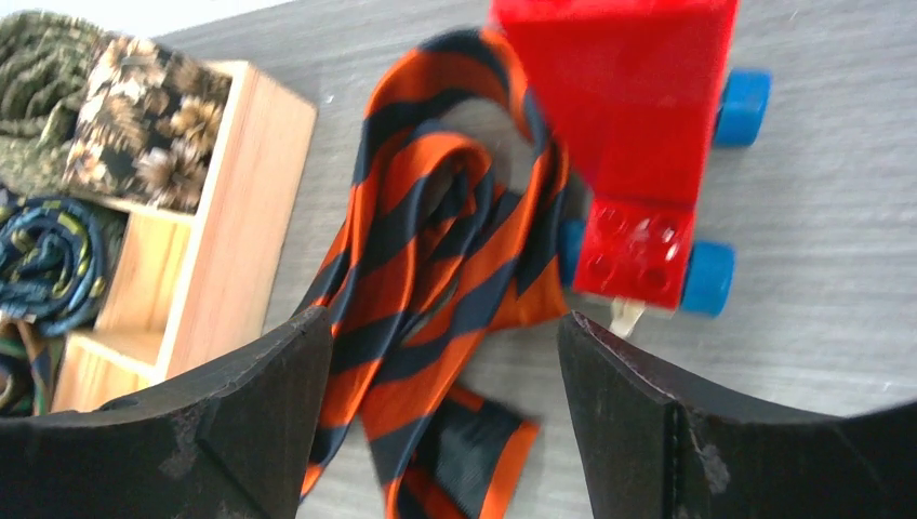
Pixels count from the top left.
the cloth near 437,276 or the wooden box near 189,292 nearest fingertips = The cloth
